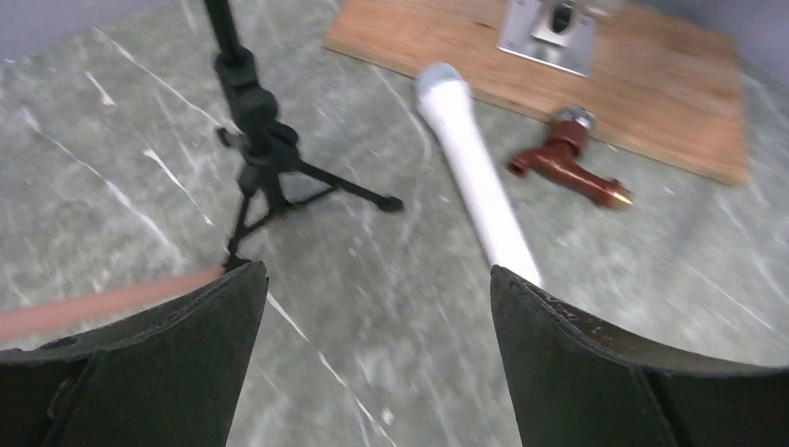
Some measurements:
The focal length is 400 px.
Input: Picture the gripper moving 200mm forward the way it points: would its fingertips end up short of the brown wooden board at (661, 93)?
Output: Yes
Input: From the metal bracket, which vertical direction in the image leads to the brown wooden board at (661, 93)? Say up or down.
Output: down
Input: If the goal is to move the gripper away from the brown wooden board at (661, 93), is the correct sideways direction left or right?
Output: left
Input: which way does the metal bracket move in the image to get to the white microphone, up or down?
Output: down
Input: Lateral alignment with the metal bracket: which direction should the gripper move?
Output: right
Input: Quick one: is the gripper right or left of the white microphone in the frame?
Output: left
